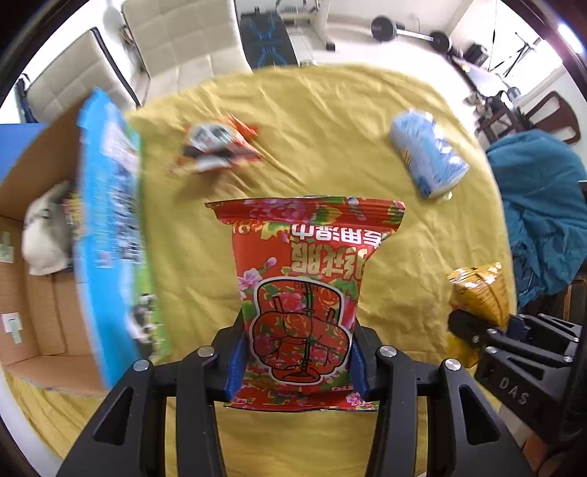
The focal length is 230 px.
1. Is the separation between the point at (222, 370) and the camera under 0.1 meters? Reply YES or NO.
YES.
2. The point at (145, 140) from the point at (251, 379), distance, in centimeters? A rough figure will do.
Approx. 27 centimeters.
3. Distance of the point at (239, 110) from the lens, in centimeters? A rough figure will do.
Approx. 21 centimeters.
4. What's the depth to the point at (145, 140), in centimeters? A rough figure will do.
Approx. 20 centimeters.
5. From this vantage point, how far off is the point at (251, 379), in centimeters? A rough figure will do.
Approx. 9 centimeters.
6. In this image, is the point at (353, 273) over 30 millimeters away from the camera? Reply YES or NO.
YES.
